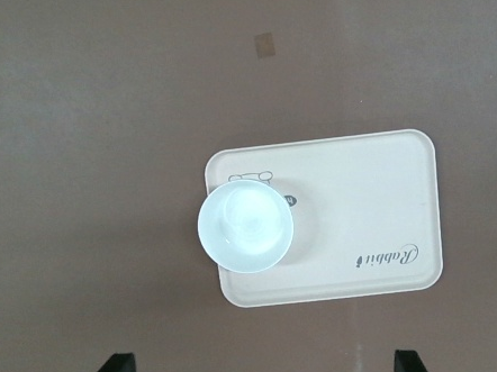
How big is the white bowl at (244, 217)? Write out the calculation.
Actual size ≈ 11.9 cm
Edges: (198, 226), (292, 226)
Size in pixels = 292 - 198 = 94 px
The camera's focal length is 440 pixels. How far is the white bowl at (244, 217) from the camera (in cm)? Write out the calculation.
Distance = focal length * actual size / size in pixels = 440 * 11.9 / 94 = 55.7 cm
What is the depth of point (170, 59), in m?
0.567
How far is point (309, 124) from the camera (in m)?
0.576
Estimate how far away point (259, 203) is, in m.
0.574
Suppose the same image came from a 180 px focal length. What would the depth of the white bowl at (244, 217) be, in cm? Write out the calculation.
Distance = focal length * actual size / size in pixels = 180 * 11.9 / 94 = 22.8 cm
